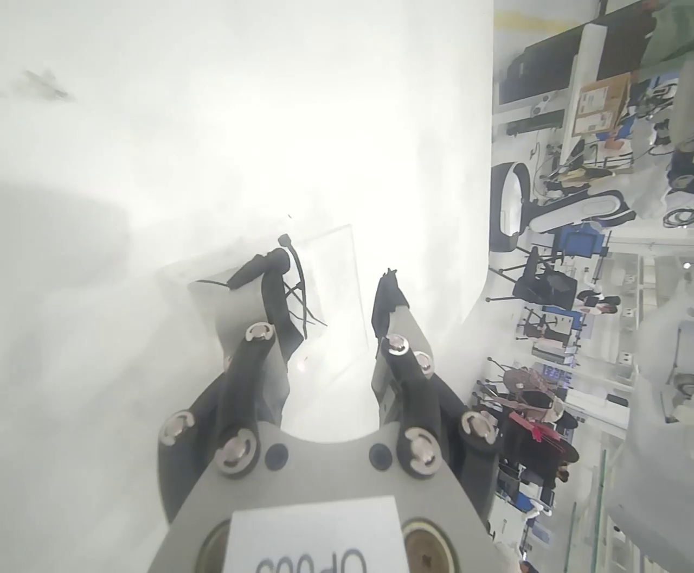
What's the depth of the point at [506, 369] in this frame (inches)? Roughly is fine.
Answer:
143
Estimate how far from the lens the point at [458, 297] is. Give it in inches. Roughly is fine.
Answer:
16
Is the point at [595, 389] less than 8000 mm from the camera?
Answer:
yes
